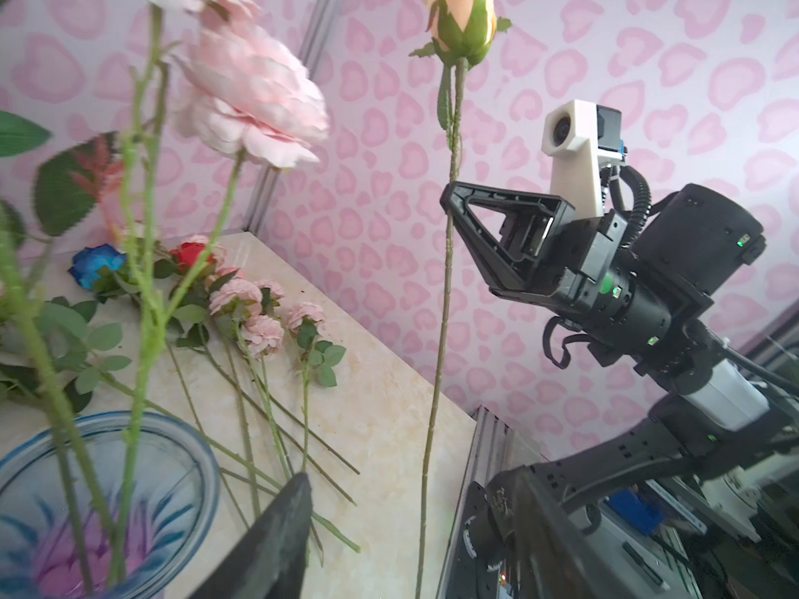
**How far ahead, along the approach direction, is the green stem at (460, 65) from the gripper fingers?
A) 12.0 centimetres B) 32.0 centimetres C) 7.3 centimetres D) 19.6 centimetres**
D

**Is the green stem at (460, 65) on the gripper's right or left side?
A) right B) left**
A

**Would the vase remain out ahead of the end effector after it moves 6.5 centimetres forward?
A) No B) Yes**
A

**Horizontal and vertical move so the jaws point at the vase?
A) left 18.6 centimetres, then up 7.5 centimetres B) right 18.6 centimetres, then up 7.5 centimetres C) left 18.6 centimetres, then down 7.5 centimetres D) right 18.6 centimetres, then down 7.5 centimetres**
C

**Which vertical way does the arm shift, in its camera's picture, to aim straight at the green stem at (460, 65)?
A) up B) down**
A

